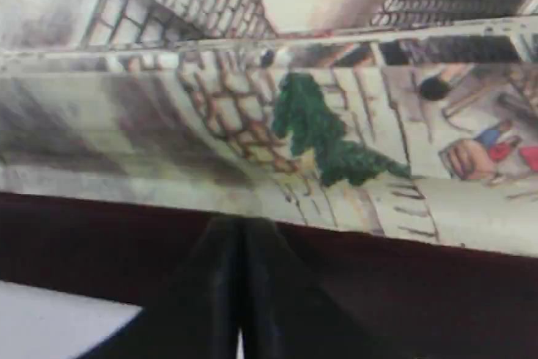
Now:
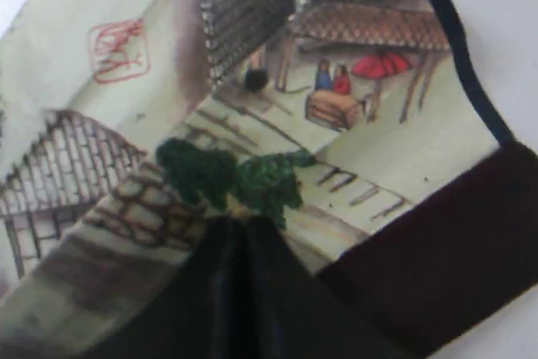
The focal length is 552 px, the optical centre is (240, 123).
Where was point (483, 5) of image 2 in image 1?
out of view
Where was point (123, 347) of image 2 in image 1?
on the gripper
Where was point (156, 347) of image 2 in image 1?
on the gripper
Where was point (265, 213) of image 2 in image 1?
moved
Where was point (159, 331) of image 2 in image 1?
on the gripper
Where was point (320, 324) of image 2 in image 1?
on the gripper
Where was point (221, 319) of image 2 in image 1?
on the gripper
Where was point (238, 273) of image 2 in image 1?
on the gripper
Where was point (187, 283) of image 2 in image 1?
on the gripper
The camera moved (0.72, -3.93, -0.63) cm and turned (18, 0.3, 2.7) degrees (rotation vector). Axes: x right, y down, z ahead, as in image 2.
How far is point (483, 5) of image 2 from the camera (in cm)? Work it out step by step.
Same point in image 1: out of view, so can't triangulate
Depth ≈ 13.3 cm
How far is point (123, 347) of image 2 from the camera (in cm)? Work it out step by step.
Same point in image 1: it moves with the camera, so can't triangulate
Depth ≈ 6.6 cm
